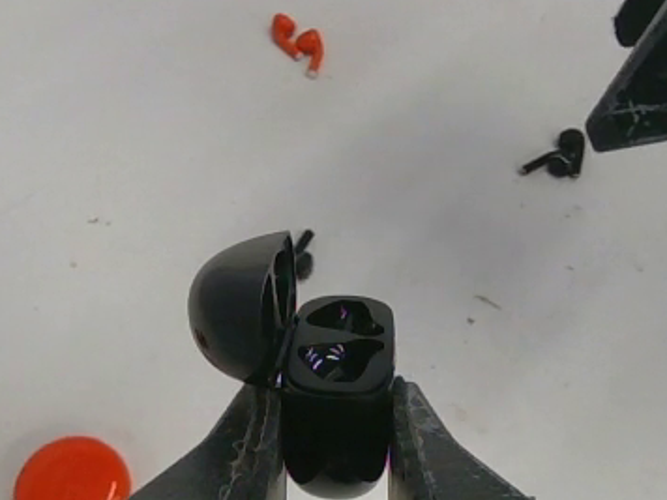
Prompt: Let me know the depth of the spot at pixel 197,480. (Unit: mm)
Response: About 90mm.

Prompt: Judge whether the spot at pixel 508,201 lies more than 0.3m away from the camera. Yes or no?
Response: Yes.

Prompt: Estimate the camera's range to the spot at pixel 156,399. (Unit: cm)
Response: About 35.1cm.

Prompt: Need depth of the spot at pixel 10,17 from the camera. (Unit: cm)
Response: About 45.6cm.

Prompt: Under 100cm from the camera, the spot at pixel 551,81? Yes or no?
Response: Yes.

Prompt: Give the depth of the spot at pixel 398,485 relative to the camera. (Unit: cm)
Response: About 10.2cm.

